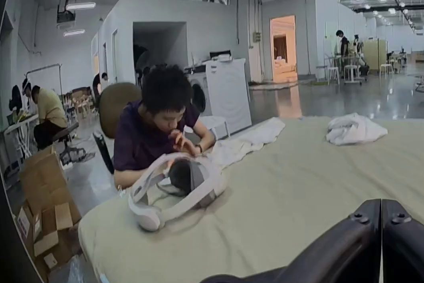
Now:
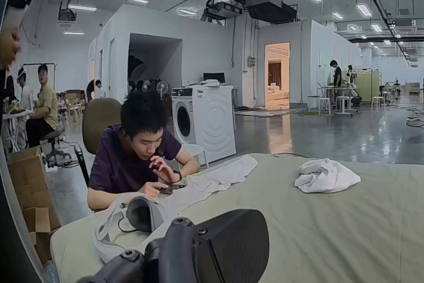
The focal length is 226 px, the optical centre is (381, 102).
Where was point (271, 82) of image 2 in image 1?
[277, 56]
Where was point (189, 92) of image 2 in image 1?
[202, 68]
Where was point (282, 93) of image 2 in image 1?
[289, 66]
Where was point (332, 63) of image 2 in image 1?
[338, 33]
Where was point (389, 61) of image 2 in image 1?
[394, 30]
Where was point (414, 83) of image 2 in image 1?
[420, 51]
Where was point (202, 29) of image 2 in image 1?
[205, 10]
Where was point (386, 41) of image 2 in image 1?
[391, 10]
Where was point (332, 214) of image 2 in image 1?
[369, 160]
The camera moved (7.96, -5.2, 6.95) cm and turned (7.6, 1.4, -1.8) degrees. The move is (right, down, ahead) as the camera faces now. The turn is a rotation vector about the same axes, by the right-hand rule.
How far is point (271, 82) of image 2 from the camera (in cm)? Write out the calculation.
Same point in image 1: (277, 56)
Lens distortion: too large to triangulate
Estimated depth: about 715.1 cm
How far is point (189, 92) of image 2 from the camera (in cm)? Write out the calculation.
Same point in image 1: (202, 68)
Lens distortion: too large to triangulate
Estimated depth: about 179.2 cm
